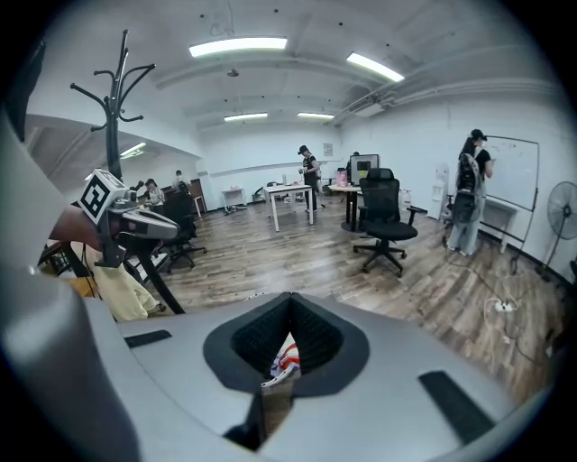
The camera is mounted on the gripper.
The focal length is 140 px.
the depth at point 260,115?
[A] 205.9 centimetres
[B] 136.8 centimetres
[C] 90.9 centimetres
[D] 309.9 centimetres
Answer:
D
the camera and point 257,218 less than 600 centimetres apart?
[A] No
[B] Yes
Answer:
B
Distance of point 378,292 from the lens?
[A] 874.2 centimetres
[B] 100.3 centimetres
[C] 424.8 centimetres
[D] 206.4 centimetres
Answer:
B
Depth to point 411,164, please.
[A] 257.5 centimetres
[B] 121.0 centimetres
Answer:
A
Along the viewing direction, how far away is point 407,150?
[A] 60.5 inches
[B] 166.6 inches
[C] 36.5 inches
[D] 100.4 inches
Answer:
D
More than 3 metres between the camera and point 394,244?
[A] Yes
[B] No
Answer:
B
